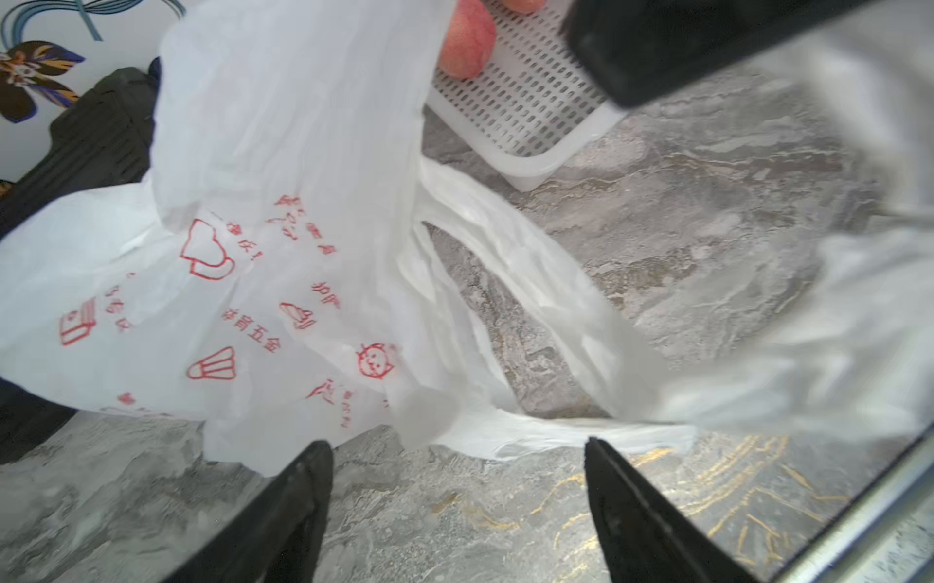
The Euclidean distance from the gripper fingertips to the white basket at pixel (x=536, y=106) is 0.36 m.
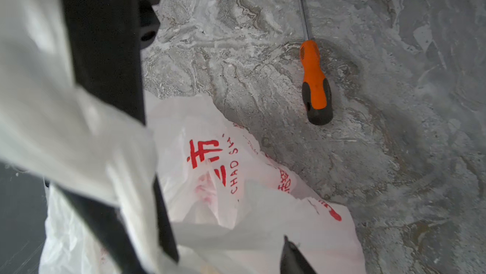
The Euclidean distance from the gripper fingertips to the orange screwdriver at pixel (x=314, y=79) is 0.26 m.
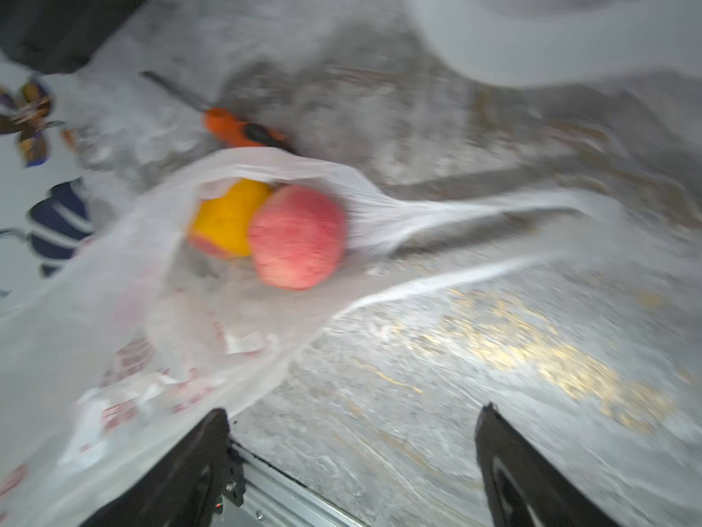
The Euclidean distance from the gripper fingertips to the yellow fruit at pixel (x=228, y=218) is 0.17 m.
